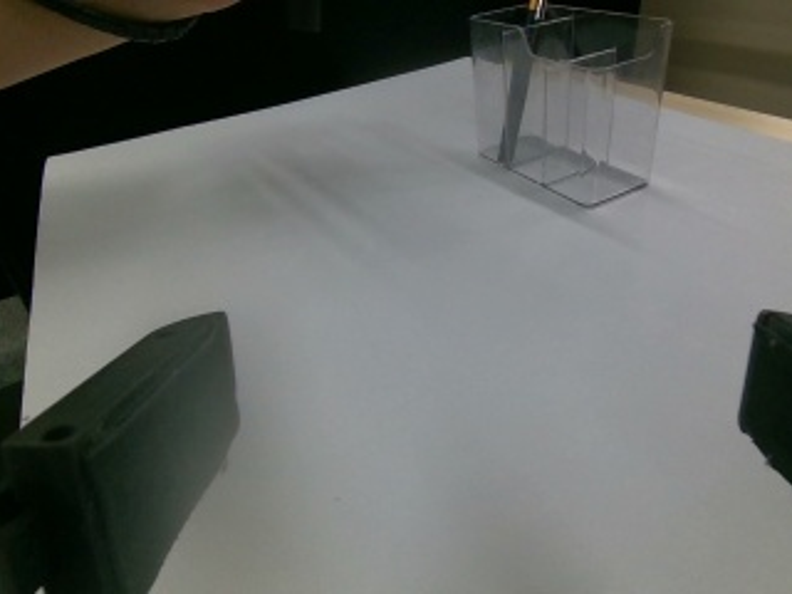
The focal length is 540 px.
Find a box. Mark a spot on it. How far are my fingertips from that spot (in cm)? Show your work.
Where the fingertips would meet: at (482, 327), depth ≈ 11.2 cm
Box: at (572, 100), depth ≈ 31.5 cm
Ahead = object depth - fingertip depth = 31.5 - 11.2 = 20.3 cm
Right of the fingertips ≈ 6.9 cm
Down from the fingertips ≈ -12.1 cm
Distance = sqrt(ahead^2 + right^2 + down^2) = sqrt(20.3^2 + 6.9^2 + (-12.1)^2) = 24.6 cm
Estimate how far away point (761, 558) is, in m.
0.158
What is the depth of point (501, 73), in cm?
36.3
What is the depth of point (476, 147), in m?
0.444
